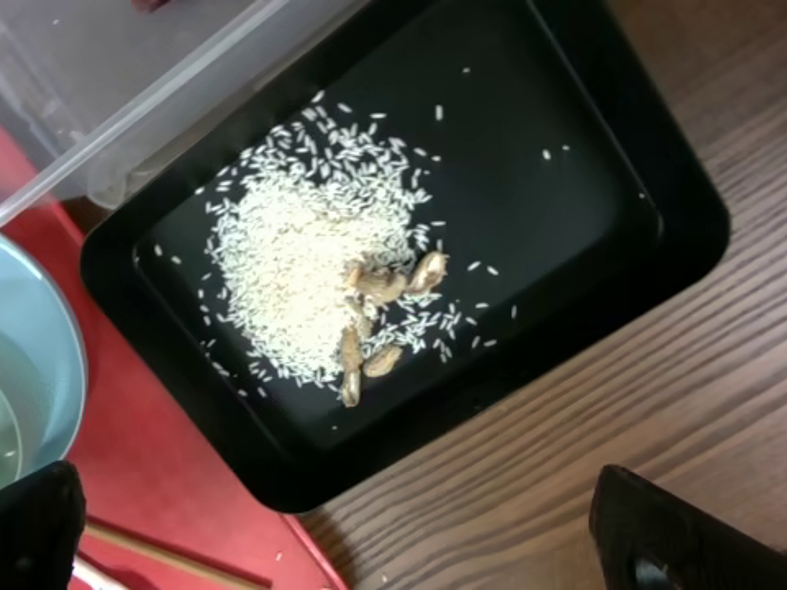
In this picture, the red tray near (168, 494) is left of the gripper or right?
Left.
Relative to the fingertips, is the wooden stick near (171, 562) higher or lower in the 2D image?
Lower.
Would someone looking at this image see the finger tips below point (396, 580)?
No.
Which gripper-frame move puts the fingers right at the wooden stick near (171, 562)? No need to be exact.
Left 11 cm, down 24 cm, forward 17 cm.
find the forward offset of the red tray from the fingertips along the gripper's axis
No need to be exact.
18 cm.
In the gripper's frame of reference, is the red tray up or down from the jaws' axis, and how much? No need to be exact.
Down 19 cm.
